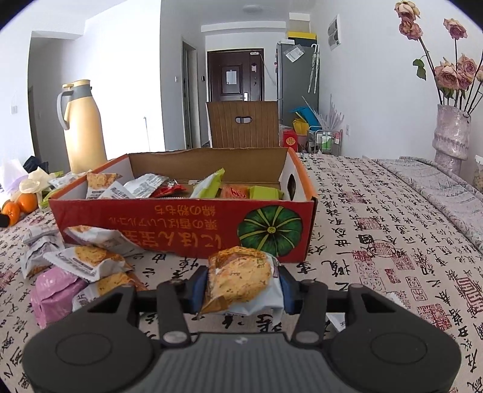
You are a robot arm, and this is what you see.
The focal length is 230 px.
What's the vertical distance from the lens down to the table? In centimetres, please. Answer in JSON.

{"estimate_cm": 14.8}

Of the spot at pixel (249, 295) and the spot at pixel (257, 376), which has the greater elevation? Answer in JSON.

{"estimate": "spot at pixel (257, 376)"}

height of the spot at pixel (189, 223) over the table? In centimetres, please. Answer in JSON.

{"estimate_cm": 4.6}

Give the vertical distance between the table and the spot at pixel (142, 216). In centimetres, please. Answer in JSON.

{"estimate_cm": 5.3}

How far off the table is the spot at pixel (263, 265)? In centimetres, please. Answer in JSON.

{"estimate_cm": 6.1}

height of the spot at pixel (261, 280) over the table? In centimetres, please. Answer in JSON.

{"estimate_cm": 5.8}

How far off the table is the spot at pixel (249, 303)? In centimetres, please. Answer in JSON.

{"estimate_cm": 5.0}

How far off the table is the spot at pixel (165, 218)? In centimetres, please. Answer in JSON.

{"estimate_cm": 5.1}

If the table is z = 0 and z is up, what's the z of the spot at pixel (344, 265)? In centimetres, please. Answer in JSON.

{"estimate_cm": 0.0}

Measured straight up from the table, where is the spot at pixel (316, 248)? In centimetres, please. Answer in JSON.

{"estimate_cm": 0.0}

